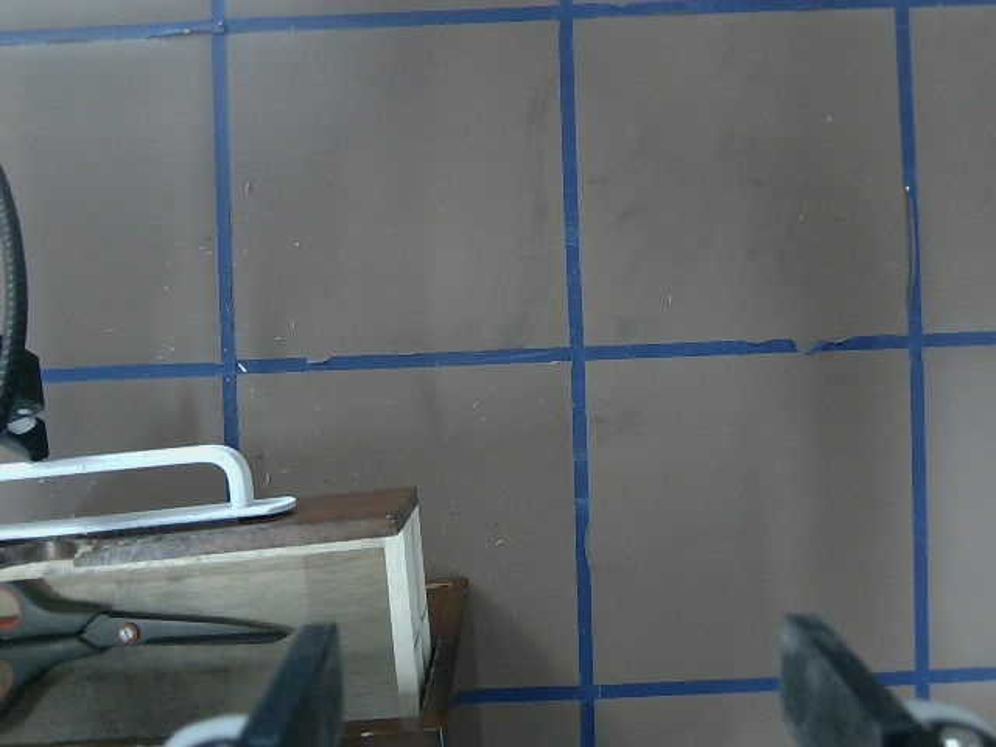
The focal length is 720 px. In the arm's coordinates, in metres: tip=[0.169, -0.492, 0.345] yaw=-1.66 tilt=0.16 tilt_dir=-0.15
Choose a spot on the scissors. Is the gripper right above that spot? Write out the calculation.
Scissors: at (47, 629)
Going straight down, the gripper lands at: (519, 484)
Offset right in the image ≈ -0.217 m
Offset up in the image ≈ -0.044 m
Image right, in the arm's axes = (cos(yaw), sin(yaw)) = (cos(-1.66), sin(-1.66)) = (-0.089, -0.996)
Image up, in the arm's axes = (-sin(yaw), cos(yaw)) = (0.996, -0.089)
Move = offset right × image right + offset up × image up = -0.217 × (-0.089, -0.996) + (-0.044) × (0.996, -0.089) = (-0.025, 0.220) m
New position = tip + move = (0.169, -0.492) + (-0.025, 0.220) = (0.144, -0.272) m
Distance to move = √((-0.025)² + 0.220²) = 0.221 m
Lined up (within 0.02 m)? 0.221 ≥ 0.02, so no
